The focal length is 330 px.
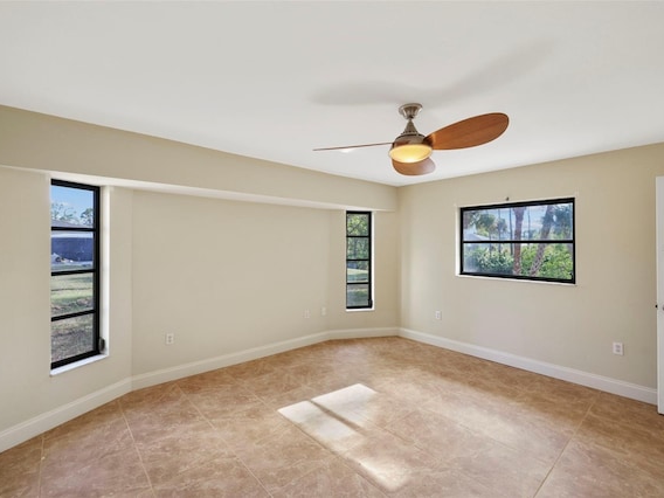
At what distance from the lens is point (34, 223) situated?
8.46 ft

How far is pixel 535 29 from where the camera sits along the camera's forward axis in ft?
4.97

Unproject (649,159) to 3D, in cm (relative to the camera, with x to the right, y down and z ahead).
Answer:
(308, -87, 319)

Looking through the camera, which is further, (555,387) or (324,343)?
(324,343)

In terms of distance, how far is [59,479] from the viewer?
2.10m

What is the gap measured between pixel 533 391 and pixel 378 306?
242 cm

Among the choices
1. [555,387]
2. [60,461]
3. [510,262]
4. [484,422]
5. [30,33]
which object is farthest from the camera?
[510,262]

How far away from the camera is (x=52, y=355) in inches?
111

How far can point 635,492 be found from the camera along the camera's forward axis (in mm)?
2023

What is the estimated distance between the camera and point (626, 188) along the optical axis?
3.32m

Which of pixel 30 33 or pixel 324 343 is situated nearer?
pixel 30 33

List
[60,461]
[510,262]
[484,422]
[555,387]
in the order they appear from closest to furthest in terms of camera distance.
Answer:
[60,461]
[484,422]
[555,387]
[510,262]

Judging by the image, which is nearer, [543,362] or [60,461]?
[60,461]

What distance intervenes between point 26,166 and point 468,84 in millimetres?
3176

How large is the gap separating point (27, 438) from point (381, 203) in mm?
4669

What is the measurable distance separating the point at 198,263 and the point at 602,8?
12.8 feet

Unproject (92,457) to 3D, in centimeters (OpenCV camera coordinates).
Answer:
(-171, 149, 232)

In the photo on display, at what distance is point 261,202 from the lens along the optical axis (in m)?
4.37

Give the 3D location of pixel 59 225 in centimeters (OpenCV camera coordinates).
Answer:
(-245, -21, 291)

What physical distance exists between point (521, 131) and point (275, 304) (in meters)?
3.51

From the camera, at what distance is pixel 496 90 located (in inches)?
82.1

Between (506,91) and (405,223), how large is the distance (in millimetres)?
3289

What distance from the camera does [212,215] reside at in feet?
13.1
